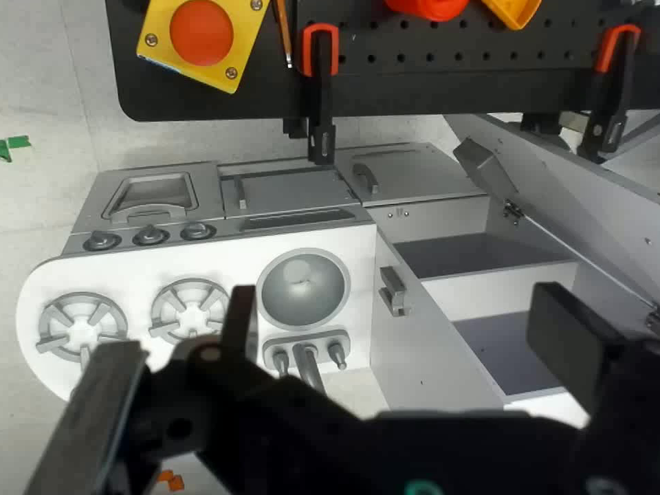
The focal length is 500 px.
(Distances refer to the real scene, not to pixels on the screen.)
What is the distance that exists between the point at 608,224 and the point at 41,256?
1164 millimetres

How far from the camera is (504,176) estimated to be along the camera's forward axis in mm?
745

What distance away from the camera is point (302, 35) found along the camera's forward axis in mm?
388

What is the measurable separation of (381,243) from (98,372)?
0.725 metres

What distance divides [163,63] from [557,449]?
1.075 feet

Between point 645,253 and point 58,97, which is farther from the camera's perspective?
point 58,97

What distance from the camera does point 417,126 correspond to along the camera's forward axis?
1247 mm

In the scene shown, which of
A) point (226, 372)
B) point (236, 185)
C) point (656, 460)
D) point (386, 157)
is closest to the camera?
point (656, 460)

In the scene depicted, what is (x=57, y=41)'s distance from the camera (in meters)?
0.971

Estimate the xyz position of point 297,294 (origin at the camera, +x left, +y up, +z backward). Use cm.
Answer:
(5.8, -8.3, -88.2)

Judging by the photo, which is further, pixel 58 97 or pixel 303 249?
pixel 58 97

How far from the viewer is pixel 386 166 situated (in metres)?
1.116

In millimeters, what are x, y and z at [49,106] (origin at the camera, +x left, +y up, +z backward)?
(582, 293, -1022)

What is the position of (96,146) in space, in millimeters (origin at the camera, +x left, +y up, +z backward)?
(511, 222, -1081)

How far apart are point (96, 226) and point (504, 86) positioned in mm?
672

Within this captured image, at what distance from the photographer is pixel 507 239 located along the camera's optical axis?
0.892 meters

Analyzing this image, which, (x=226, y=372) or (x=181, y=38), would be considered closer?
(x=226, y=372)

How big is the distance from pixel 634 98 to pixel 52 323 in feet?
2.677

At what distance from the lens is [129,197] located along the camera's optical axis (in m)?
0.964

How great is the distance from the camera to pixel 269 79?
0.411 metres

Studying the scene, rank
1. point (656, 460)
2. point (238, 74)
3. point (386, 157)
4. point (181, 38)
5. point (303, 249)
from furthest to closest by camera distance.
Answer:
point (386, 157) → point (303, 249) → point (238, 74) → point (181, 38) → point (656, 460)

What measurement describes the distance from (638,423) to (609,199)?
1.505 feet

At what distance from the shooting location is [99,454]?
0.081 metres
